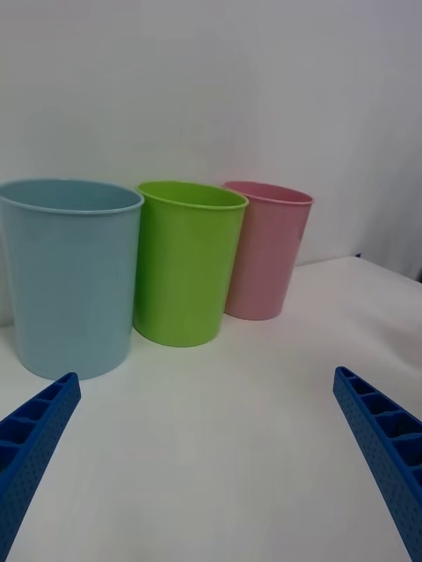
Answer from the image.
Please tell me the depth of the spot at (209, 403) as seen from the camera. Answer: 43.3 cm.
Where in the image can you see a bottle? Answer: I don't see the bottle anywhere in the frame.
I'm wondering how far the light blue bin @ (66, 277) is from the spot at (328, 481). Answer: 35.3 cm.
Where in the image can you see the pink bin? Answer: (264, 251)
